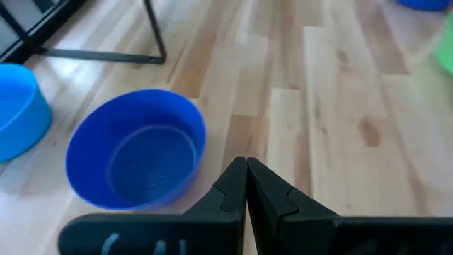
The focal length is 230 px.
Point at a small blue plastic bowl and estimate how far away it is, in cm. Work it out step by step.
Location: (136, 149)
Opposite edges: (135, 91), (135, 208)
Apparent size = 208 - 91 = 117 px
Real size ≈ 10.9 cm
Distance from the camera = focal length × real size / apparent size = 230 × 10.9 / 117 = 21.4 cm
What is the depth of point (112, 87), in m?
0.29
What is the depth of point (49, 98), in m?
0.28
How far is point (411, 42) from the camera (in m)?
0.32
